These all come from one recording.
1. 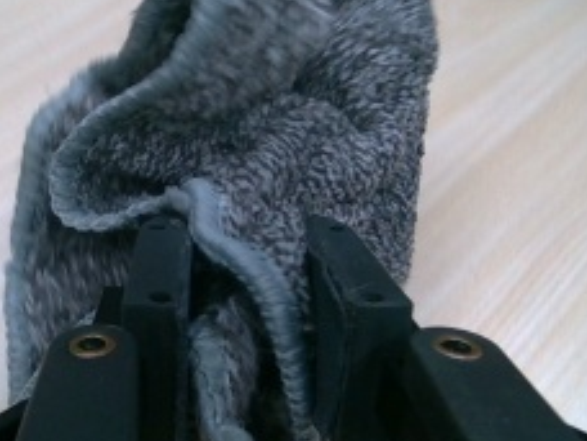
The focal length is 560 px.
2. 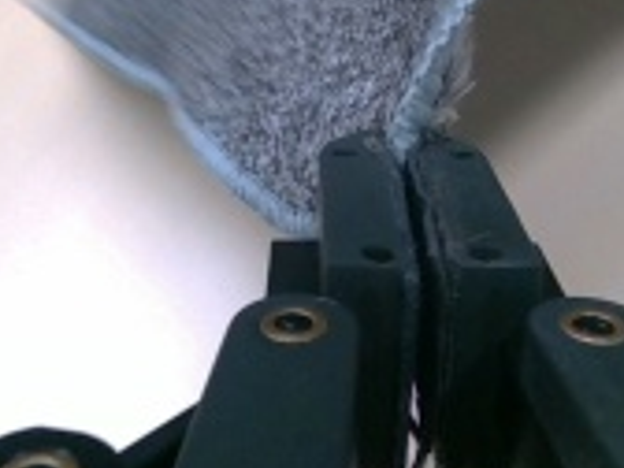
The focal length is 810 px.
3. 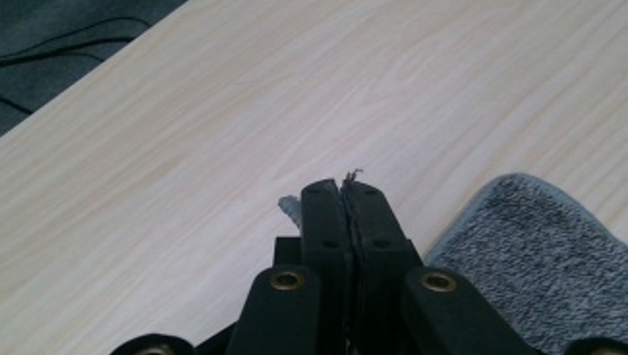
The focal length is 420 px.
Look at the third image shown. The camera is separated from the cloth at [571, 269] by 0.204 metres.
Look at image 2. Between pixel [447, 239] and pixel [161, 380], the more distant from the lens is pixel [161, 380].
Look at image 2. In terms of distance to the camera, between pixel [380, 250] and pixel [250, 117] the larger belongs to pixel [250, 117].
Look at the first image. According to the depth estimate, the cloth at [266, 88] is 0.111 metres from the camera.
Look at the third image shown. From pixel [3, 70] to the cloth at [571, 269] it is 1.554 metres.
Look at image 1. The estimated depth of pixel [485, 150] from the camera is 0.235 metres.
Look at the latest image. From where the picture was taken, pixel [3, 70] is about 1.262 metres away.
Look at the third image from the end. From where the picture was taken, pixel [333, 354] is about 0.084 metres away.
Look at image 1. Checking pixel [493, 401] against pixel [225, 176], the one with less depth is pixel [493, 401].
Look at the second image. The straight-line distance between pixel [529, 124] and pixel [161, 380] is 0.139 metres.
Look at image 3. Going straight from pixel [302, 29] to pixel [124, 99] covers 0.136 metres.
